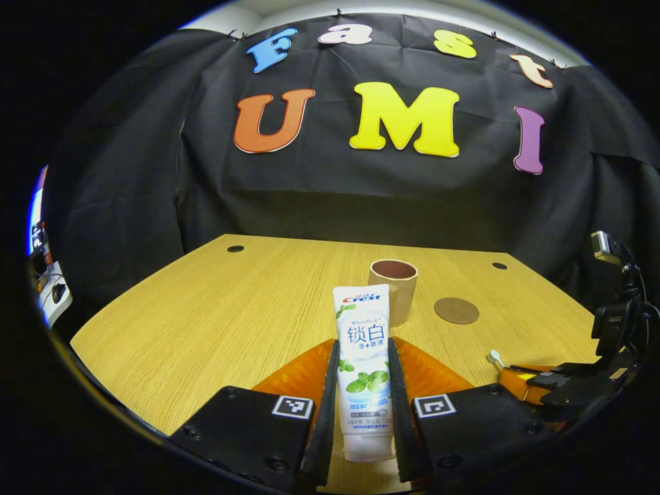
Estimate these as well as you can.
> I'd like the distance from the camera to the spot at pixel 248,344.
26.1 centimetres or so.
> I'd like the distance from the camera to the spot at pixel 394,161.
58.9 centimetres or so.
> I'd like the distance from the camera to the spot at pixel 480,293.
38.3 centimetres or so.
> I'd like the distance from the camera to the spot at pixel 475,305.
34.5 centimetres or so.
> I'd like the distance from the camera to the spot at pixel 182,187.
63.7 centimetres or so.
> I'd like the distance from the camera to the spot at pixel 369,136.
57.5 centimetres or so.
